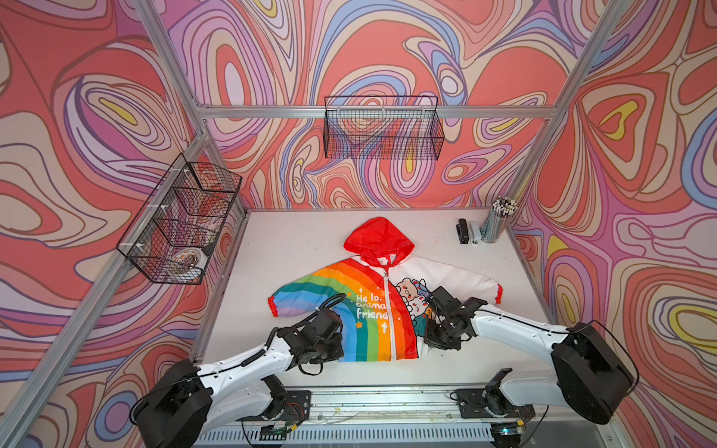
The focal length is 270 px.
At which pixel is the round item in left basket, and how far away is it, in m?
(189, 261), 0.720 m
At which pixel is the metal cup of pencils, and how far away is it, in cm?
(492, 225), 104.7 cm
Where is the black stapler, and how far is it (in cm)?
(462, 227), 111.4 cm
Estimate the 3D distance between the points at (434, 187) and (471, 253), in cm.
32.0
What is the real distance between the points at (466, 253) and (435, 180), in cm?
32.6
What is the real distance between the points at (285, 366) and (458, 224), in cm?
86.3
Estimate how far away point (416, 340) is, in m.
0.840
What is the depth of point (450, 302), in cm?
70.4
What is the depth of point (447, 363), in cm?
82.7
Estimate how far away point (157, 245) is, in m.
0.710
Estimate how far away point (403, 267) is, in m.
1.021
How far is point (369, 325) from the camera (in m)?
0.872
